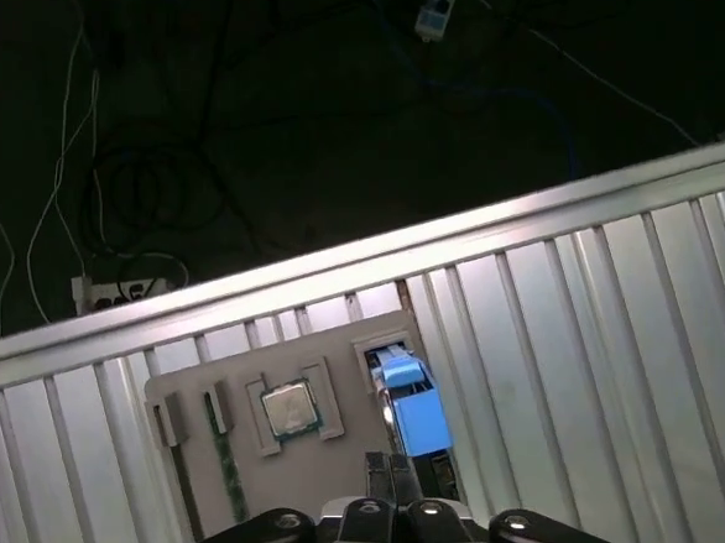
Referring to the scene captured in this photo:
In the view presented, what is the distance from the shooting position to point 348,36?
4.072 ft

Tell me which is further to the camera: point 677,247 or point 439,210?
point 439,210

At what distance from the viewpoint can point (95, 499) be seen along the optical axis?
36.0 centimetres

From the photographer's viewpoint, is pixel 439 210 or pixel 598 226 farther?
pixel 439 210

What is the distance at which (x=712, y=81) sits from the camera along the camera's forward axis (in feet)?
4.148

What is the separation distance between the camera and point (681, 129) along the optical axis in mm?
1256

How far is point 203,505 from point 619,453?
1.039ft

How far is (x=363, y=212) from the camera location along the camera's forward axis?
1221mm

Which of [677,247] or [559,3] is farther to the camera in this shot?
[559,3]

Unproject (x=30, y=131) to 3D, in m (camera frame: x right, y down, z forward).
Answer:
(-0.844, -0.355, 1.233)

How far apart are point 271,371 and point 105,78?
119.2cm

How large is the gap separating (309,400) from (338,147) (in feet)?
3.172

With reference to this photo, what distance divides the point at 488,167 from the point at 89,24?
3.520 feet

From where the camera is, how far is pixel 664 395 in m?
0.374

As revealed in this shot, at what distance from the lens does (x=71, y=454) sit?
363 millimetres

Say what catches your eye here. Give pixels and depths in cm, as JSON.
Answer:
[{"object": "green memory stick", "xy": [229, 475], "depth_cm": 34.0}, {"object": "grey fixture plate", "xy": [322, 483], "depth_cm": 35.7}, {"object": "disk", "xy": [410, 408], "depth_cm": 21.2}, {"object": "processor chip", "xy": [288, 408], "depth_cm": 34.9}]

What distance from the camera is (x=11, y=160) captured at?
4.035 feet

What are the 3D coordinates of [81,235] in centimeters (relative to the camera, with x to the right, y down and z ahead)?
(-70.5, -9.0, 121.4)
